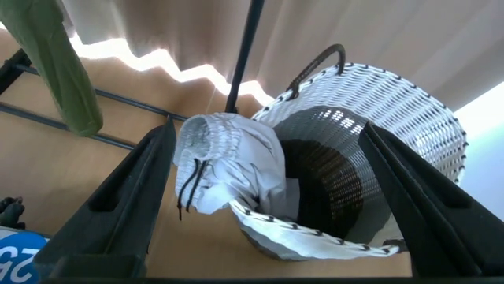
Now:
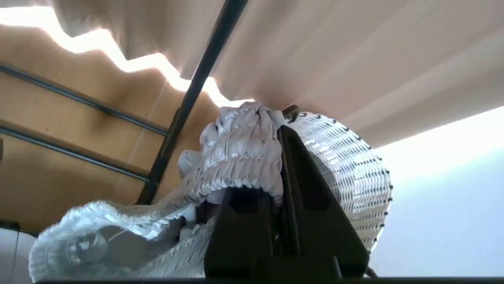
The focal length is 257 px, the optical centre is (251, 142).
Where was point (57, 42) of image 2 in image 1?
[127, 65]
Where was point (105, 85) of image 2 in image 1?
[165, 94]
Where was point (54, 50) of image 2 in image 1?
[124, 72]
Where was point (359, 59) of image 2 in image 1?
[398, 20]
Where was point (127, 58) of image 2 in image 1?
[180, 70]
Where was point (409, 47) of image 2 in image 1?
out of view
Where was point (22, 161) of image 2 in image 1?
[101, 161]
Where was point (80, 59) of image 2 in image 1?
[144, 75]
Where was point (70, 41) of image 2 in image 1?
[137, 61]
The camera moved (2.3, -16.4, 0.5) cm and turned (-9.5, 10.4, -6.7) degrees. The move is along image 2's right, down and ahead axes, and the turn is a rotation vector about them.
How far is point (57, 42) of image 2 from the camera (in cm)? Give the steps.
Match in image 1: (127, 65)
Lens distortion: small
Without the rotation = (127, 65) rotated by (9.5, -10.4, 6.7) degrees = (65, -17)
Shift in y = -17 - 42 = -59 px
Pixels from centre = -17 - 142 = -159 px
Depth = (focal length · move down - pixels from centre · move ahead) / shift = (257 · (-16.4) - (-159) · 0.5) / (-59) = (-4214.8 - (-79.5)) / (-59) = -4135.3 / (-59) = 70.1 cm
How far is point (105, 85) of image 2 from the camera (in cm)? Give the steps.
Match in image 1: (165, 94)
Lens distortion: small
Without the rotation = (165, 94) rotated by (9.5, -10.4, 6.7) degrees = (113, 28)
Shift in y = 28 - 85 = -57 px
Pixels from centre = 28 - 142 = -114 px
Depth = (focal length · move down - pixels from centre · move ahead) / shift = (257 · (-16.4) - (-114) · 0.5) / (-57) = (-4214.8 - (-57)) / (-57) = -4157.8 / (-57) = 72.9 cm
